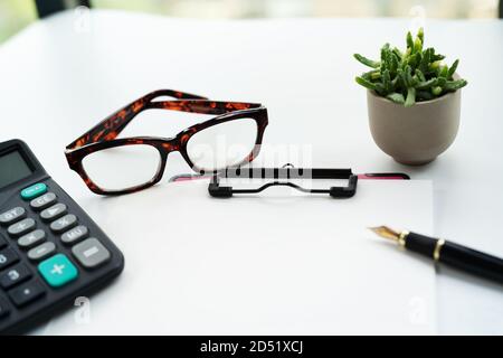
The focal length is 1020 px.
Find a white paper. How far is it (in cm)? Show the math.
Position in the image: (261, 264)
Edge pixels: (43, 331), (428, 261)
Size in pixels = sqrt((428 - 43)**2 + (331 - 261)**2) = 391 px
Physical size ~ 22.4 cm
Distance = focal length * physical size / size in pixels = 1020 * 22.4 / 391 = 58.4 cm
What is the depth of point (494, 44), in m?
0.803
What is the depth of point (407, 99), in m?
0.607
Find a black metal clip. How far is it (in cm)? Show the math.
Position in the image: (284, 177)
Edge pixels: (210, 180), (357, 180)
Size in pixels = 357 - 210 = 147 px
Physical size ~ 9.3 cm
Distance = focal length * physical size / size in pixels = 1020 * 9.3 / 147 = 64.5 cm
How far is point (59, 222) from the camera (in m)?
0.601
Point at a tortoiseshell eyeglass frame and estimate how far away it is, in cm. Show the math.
Position in the image: (161, 143)
Edge pixels: (65, 154), (266, 110)
Size in pixels = sqrt((266 - 65)**2 + (154 - 110)**2) = 206 px
Physical size ~ 14.3 cm
Distance = focal length * physical size / size in pixels = 1020 * 14.3 / 206 = 70.8 cm
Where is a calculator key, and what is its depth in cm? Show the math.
Position in the image: (58, 271)
Edge pixels: (38, 267), (77, 273)
Size in pixels = sqrt((77 - 38)**2 + (273 - 267)**2) = 39 px
Physical size ~ 2.2 cm
Distance = focal length * physical size / size in pixels = 1020 * 2.2 / 39 = 57.5 cm
